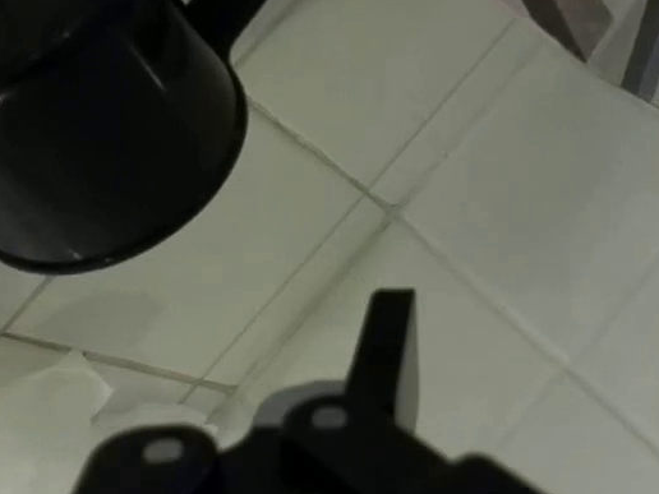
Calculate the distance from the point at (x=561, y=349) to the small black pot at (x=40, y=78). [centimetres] 25.6
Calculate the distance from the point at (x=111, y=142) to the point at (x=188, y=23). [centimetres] 3.7
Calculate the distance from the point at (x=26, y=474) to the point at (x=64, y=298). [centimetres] 6.0
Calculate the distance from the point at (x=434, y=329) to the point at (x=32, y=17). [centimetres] 25.3
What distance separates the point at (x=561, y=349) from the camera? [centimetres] 39.2
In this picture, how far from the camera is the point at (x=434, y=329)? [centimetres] 42.1
